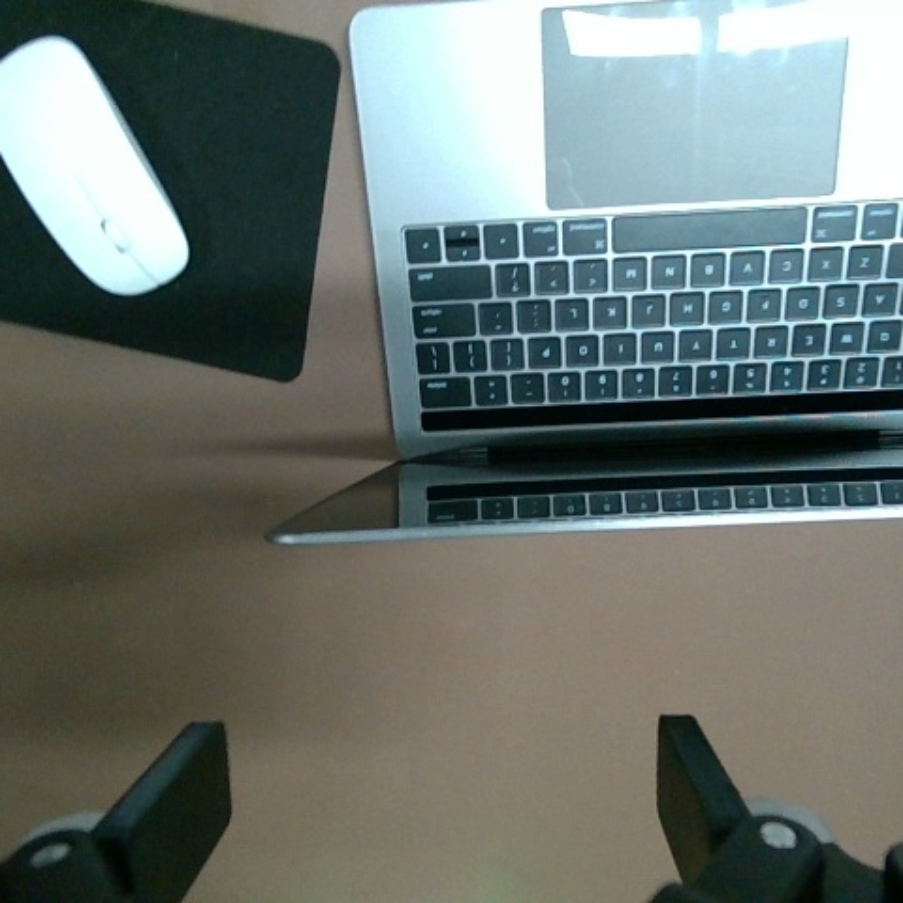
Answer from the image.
Does the white mouse come in wider than 10 cm? Write 1 for yes and 0 for no.

0

Across the image, toward the laptop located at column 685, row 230, which way does the white mouse need to go? Left or right?

right

